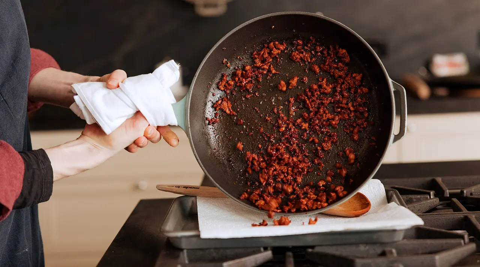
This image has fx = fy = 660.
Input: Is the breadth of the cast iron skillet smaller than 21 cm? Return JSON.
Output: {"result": false}
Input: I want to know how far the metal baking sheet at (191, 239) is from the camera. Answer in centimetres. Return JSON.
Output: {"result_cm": 89.0}
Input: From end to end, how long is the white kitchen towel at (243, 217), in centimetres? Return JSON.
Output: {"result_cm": 31.0}
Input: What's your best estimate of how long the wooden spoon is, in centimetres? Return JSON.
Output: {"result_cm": 32.3}
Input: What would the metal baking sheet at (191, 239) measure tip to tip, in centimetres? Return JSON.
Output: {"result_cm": 32.6}
